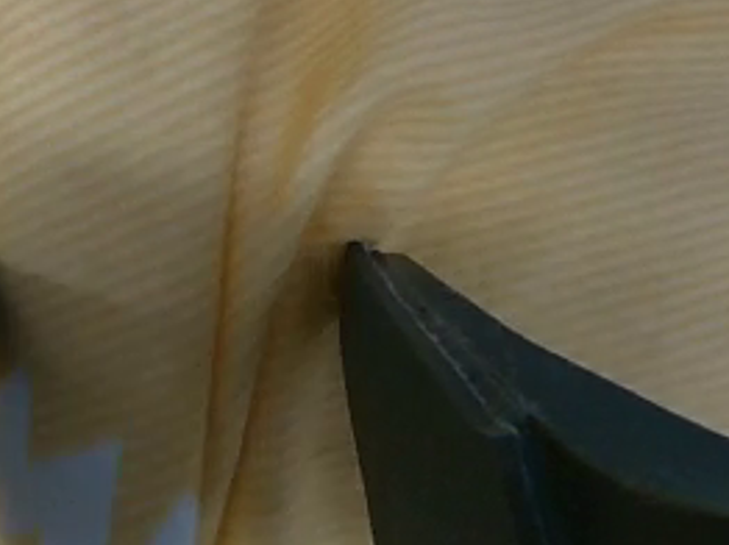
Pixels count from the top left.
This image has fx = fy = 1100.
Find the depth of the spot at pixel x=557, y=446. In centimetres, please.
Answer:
8.3 centimetres.
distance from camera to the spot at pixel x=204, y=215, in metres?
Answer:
0.128 metres.
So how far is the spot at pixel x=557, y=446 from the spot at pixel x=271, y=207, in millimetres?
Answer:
62 millimetres.
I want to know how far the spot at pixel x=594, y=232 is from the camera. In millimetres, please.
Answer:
149 millimetres.
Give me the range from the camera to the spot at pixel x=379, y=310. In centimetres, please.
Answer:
12.7 centimetres.
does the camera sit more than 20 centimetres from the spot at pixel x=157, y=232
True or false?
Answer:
False.
